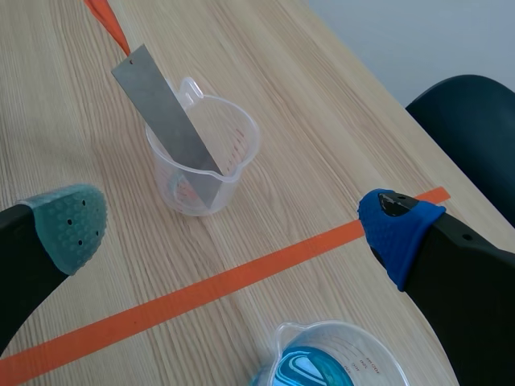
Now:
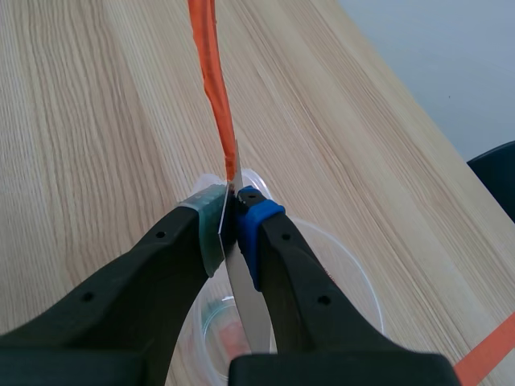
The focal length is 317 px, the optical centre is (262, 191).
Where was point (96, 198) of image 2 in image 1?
[108, 116]
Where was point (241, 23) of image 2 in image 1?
[210, 12]
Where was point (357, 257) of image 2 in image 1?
[289, 155]
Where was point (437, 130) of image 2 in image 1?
[373, 79]
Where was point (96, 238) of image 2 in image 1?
[109, 136]
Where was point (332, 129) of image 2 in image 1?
[278, 79]
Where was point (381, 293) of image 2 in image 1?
[305, 175]
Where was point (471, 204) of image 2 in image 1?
[396, 128]
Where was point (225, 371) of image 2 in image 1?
[188, 204]
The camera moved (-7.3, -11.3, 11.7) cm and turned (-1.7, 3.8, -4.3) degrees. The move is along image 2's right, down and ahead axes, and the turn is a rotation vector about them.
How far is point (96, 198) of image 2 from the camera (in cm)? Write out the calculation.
In image 1: (108, 116)
Lens distortion: small
With the camera's turn undone = (108, 116) rotated by (1.7, -3.8, 4.3) degrees = (87, 90)
Shift in y = 90 - 198 = -108 px
Pixels from centre = 90 - 191 = -101 px
Depth = (focal length · move down - pixels from centre · move ahead) / shift = (317 · (-11.3) - (-101) · 11.7) / (-108) = (-3582.1 - (-1181.7)) / (-108) = -2400.4 / (-108) = 22.2 cm
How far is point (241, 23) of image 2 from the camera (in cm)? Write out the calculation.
In image 1: (210, 12)
Lens distortion: small
With the camera's turn undone = (210, 12) rotated by (1.7, -3.8, 4.3) degrees = (201, -7)
Shift in x = 201 - 241 = -40 px
Pixels from centre = 201 - 262 = -61 px
Depth = (focal length · move right - pixels from centre · move ahead) / shift = (317 · (-7.3) - (-61) · 11.7) / (-40) = (-2314.1 - (-713.7)) / (-40) = -1600.4 / (-40) = 40.0 cm
